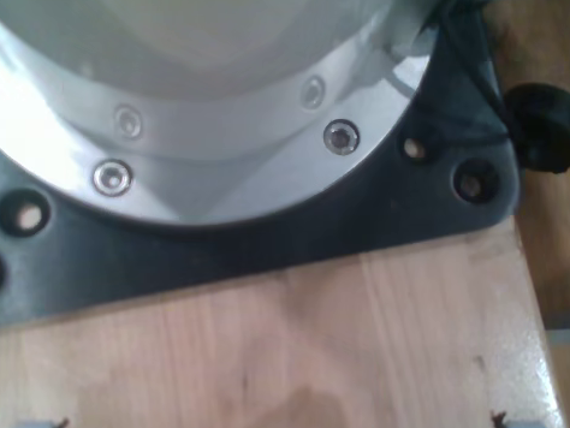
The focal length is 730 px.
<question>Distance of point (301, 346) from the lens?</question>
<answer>The camera is 7.2 inches from point (301, 346).</answer>
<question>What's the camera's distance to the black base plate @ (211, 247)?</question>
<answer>6.5 inches from the camera.</answer>
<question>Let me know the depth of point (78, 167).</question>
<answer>That's 6.4 inches.</answer>
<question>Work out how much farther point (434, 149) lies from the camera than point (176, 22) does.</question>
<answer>Roughly 4.0 inches.</answer>
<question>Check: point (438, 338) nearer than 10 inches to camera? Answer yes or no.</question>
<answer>yes</answer>
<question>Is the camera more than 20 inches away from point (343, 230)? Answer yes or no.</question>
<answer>no</answer>
